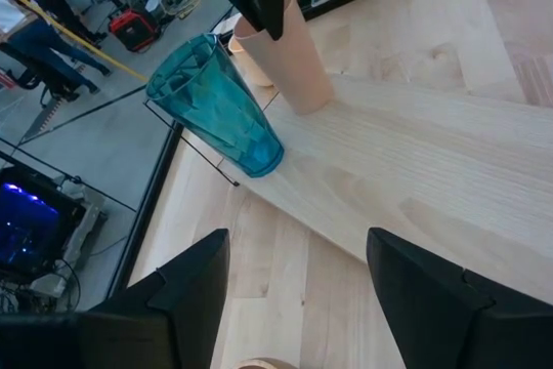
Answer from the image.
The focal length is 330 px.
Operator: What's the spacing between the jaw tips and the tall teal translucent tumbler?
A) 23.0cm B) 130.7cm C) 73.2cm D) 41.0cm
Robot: A)
